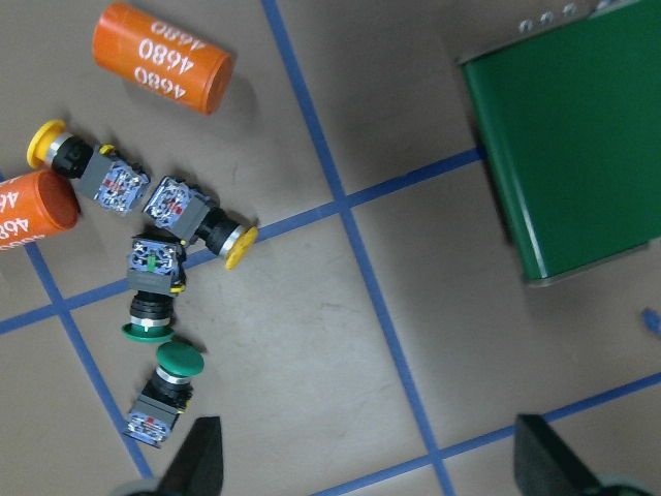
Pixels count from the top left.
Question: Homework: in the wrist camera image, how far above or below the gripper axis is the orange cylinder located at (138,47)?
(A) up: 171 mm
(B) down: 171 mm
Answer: A

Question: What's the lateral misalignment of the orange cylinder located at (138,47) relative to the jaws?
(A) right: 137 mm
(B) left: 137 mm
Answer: B

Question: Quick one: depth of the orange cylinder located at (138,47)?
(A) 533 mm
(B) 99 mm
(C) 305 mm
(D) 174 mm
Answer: C

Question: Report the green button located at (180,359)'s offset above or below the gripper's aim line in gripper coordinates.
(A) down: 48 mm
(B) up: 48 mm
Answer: A

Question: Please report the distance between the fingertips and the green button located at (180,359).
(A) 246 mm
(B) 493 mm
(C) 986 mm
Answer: A

